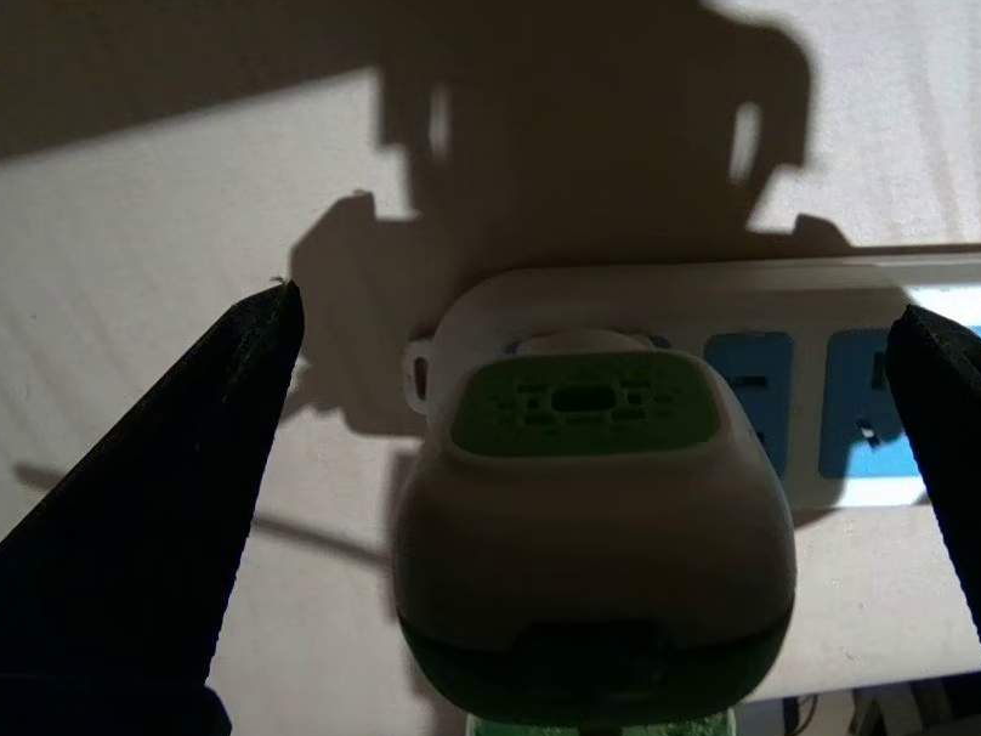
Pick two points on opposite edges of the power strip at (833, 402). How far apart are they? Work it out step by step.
Physical span ≈ 5.5 cm
Opposite edges: (829, 259), (836, 507)
Span in pixels = √((836 - 829)² + (507 - 259)²) = 248 px
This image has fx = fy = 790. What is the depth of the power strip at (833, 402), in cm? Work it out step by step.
Distance = focal length × physical span / span in pixels = 790 × 5.5 / 248 = 17.5 cm
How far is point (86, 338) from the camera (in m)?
0.20
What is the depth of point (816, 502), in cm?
17.4
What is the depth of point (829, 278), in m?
0.16
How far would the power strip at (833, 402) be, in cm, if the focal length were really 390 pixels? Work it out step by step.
Distance = focal length × physical span / span in pixels = 390 × 5.5 / 248 = 8.6 cm
